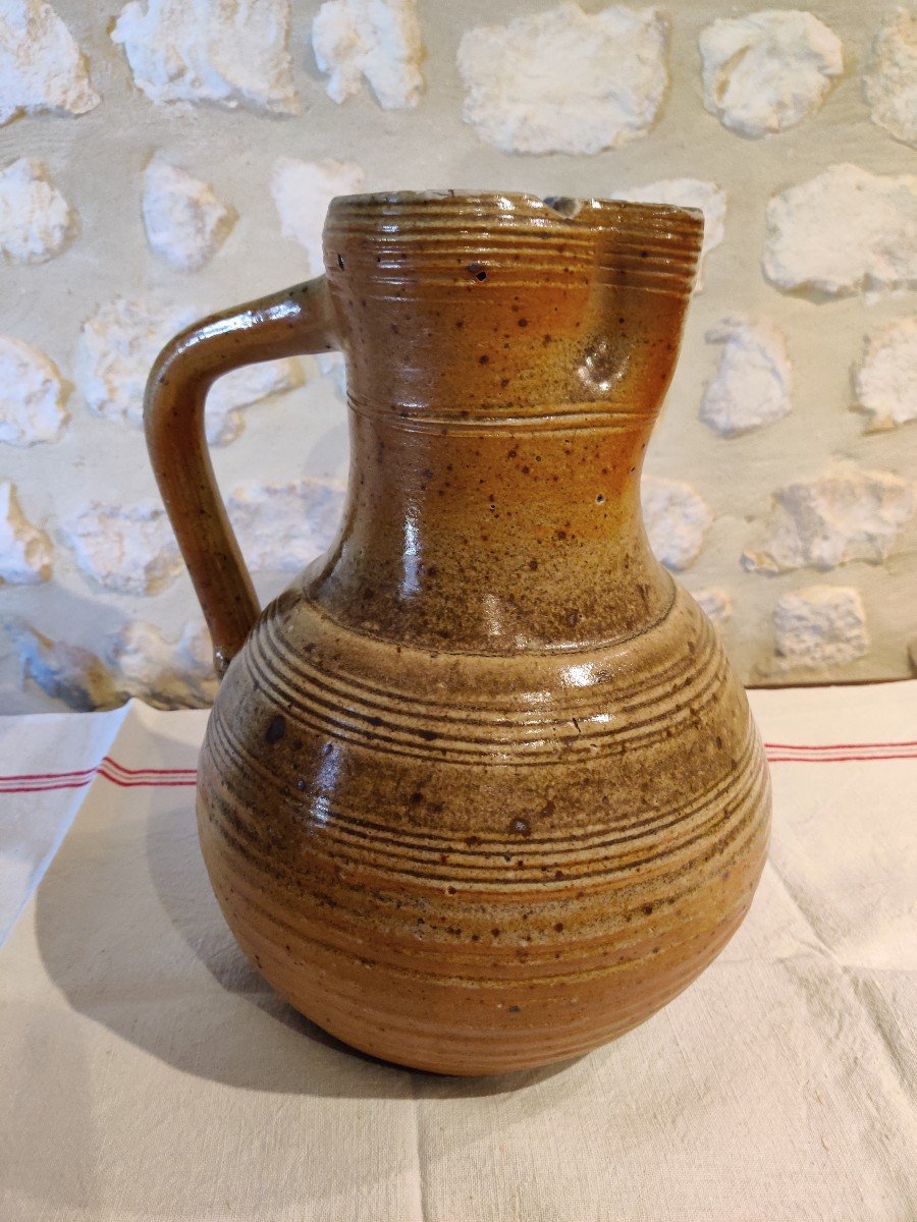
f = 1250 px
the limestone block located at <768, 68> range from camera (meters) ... 0.59
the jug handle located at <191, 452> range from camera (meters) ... 0.43
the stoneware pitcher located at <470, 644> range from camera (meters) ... 0.37
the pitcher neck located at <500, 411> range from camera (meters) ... 0.36
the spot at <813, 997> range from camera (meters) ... 0.48
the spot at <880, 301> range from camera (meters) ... 0.65
